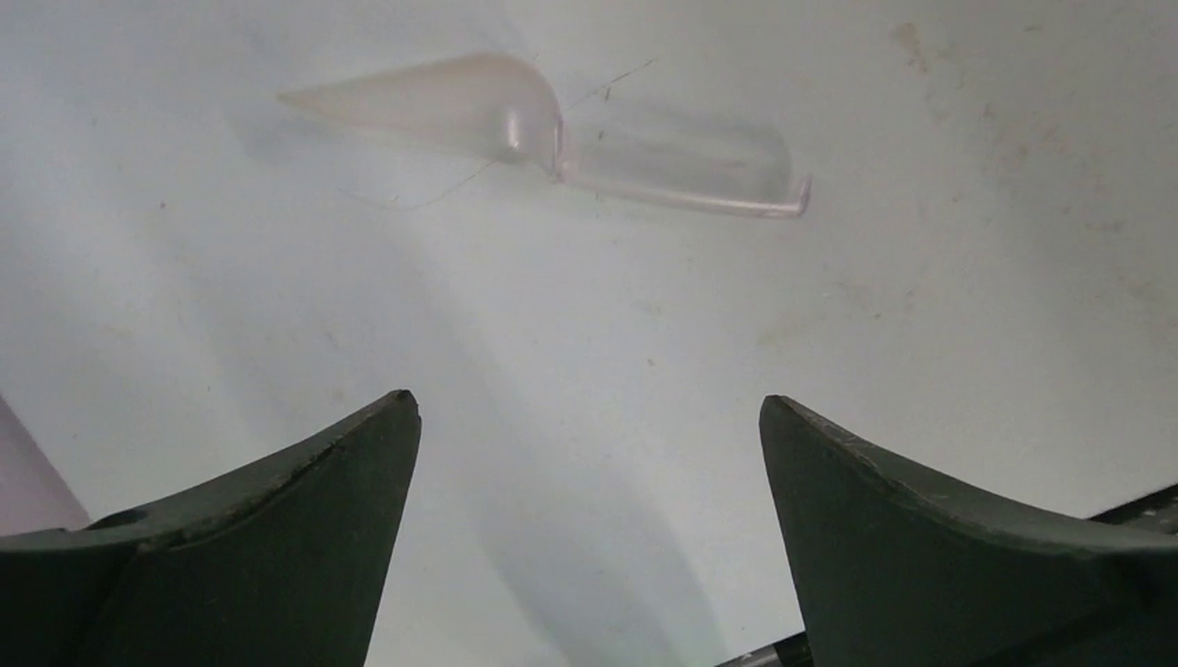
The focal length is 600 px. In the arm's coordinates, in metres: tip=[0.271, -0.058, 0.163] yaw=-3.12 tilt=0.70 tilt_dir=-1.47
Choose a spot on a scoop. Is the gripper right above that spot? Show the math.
Scoop: pixel (473, 103)
Going straight down, the gripper lands at: (607, 312)
Gap right in the picture: about -0.064 m
Gap up in the picture: about 0.100 m
Picture right, in the arm's axes = (cos(yaw), sin(yaw)) = (cos(-3.12), sin(-3.12)) = (-1.000, -0.022)
Picture up, in the arm's axes = (-sin(yaw), cos(yaw)) = (0.022, -1.000)
Move = gap right * picture right + gap up * picture up = -0.064 * (-1.000, -0.022) + 0.100 * (0.022, -1.000) = (0.066, -0.099) m
Goal = tip + move = (0.271, -0.058) + (0.066, -0.099) = (0.337, -0.157) m
Length of the move = sqrt(0.066^2 + (-0.099)^2) = 0.119 m
Lined up (within 0.02 m)? 0.119 >= 0.02, so no
